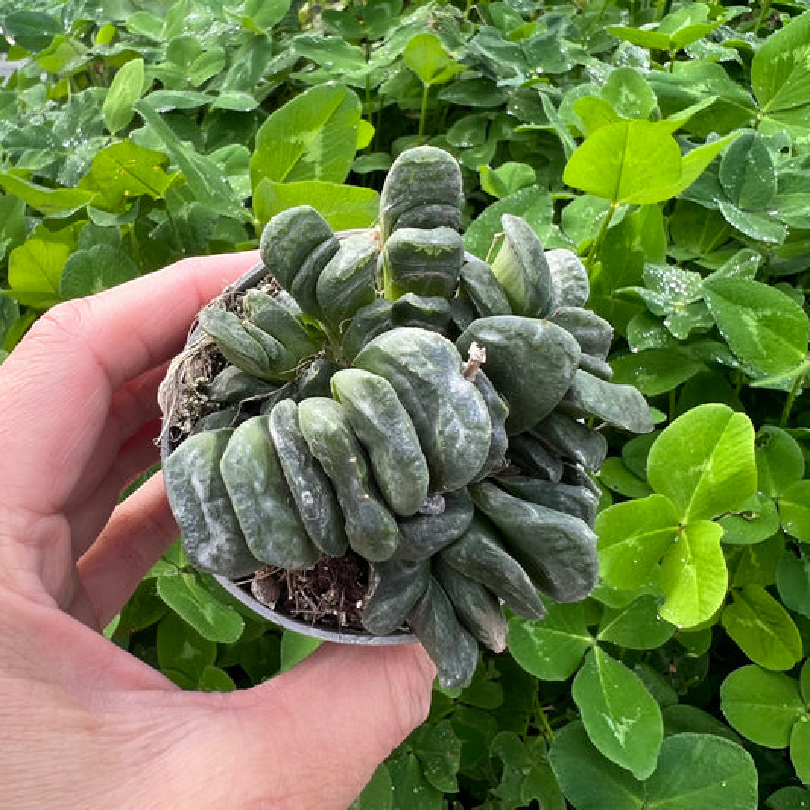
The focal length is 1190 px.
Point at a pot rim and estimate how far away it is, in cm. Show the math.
Pixel: (239, 584)
Edge pixels: (224, 289), (315, 635)
Span in the image = √((315 - 224)² + (635 - 289)²) = 358 px
True span ≈ 6.2 cm
Depth = focal length · true span / span in the image = 1190 · 6.2 / 358 = 20.6 cm
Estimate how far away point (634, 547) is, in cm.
24.2
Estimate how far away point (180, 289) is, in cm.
24.7
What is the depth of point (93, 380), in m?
0.23
